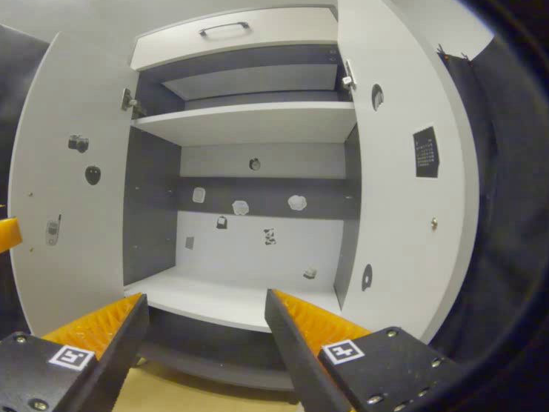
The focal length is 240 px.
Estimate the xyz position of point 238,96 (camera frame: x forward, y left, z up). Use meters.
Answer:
(0.658, 0.092, 0.382)

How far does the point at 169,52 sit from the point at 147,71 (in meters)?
0.088

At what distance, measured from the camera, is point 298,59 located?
17.37 inches

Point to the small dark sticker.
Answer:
(425, 151)

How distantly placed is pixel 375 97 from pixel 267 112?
8.48 inches

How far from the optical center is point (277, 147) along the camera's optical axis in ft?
2.113

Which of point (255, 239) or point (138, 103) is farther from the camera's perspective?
point (255, 239)

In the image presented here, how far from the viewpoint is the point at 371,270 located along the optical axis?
271mm

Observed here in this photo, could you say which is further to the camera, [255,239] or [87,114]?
[255,239]

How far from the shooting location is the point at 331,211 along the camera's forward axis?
632mm

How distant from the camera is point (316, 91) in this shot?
62.4 centimetres

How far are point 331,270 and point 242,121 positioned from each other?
0.491m

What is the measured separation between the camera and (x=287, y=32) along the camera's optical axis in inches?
14.29

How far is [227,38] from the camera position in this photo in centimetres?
38.2

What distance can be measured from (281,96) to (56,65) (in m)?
0.591

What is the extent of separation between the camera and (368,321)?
229mm

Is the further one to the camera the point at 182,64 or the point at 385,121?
the point at 182,64

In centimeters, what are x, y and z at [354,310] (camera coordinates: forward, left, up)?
(30.0, -12.6, -16.6)
